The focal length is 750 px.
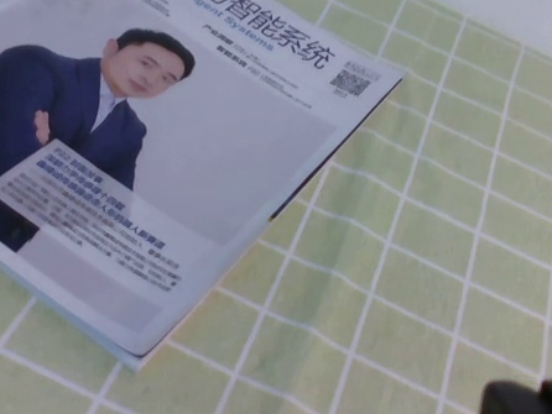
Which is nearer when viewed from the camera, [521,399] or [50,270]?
[521,399]

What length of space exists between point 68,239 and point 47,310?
0.131ft

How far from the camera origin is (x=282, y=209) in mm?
405

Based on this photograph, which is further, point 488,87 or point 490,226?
point 488,87

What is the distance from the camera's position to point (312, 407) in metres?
0.33

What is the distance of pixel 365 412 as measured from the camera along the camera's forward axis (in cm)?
34.1

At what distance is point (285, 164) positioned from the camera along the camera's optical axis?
0.43 metres

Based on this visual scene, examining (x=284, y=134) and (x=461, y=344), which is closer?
(x=461, y=344)

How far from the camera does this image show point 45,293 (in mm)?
329

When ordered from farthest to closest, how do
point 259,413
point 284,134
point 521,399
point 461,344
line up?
point 284,134, point 461,344, point 259,413, point 521,399

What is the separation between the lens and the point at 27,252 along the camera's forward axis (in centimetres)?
33.9

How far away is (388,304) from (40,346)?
17.3 centimetres

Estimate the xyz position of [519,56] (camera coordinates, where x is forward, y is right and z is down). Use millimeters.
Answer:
(571, 178, -111)

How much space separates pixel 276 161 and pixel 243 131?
2.7 cm

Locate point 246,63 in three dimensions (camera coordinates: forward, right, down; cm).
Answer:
(47.3, -1.8, -9.0)

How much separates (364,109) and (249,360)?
0.667 ft

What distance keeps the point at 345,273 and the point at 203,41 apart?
182mm

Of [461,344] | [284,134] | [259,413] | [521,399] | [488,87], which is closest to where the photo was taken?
[521,399]

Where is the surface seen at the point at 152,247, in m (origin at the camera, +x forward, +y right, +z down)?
(0.362, -0.060, 0.020)

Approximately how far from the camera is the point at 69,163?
0.38 m

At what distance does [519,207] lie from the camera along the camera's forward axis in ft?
1.53

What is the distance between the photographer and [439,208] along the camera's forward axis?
443 millimetres

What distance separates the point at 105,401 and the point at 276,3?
1.042 ft
